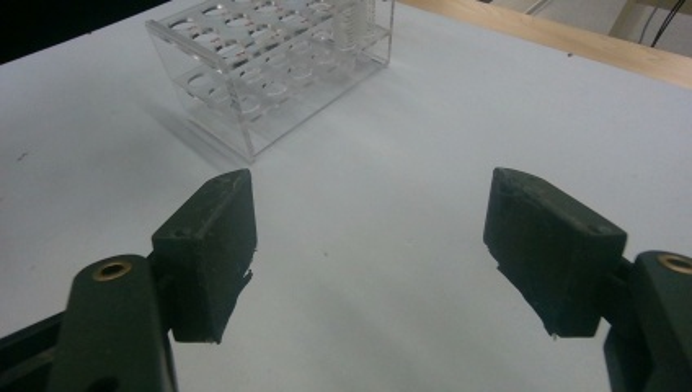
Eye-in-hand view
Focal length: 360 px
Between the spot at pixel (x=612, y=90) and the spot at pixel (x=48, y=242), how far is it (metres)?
roughly 0.403 metres
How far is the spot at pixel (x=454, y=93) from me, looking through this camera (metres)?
About 0.278 metres from the camera.
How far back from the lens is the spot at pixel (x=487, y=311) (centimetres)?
Looks like 17.0 centimetres.
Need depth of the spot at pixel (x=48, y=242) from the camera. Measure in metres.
That's 0.204 metres.
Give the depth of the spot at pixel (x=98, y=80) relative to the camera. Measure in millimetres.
Roughly 309 millimetres.
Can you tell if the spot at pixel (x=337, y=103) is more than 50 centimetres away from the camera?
no
